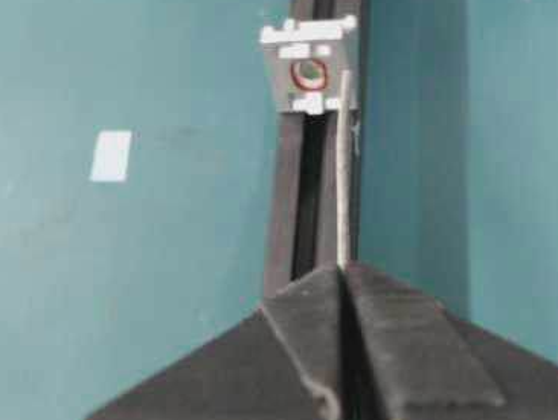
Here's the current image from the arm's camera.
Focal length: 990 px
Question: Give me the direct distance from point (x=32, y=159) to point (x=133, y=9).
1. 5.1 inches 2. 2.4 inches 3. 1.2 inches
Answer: 2

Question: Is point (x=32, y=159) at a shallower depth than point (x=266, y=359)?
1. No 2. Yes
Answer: 1

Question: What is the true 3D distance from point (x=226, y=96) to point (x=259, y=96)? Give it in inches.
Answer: 0.4 inches.

